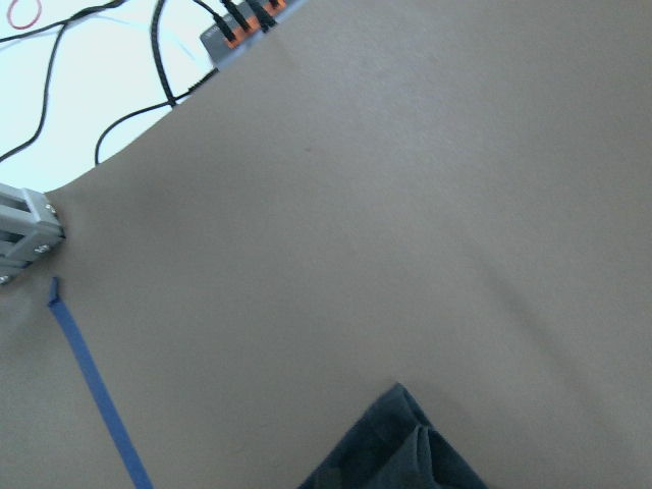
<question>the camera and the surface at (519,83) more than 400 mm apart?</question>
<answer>no</answer>
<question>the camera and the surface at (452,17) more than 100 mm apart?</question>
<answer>yes</answer>
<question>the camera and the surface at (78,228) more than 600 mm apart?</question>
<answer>no</answer>
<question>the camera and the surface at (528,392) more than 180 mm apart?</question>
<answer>yes</answer>
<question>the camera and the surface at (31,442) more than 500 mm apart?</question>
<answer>no</answer>
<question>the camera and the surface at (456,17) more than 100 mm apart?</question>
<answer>yes</answer>
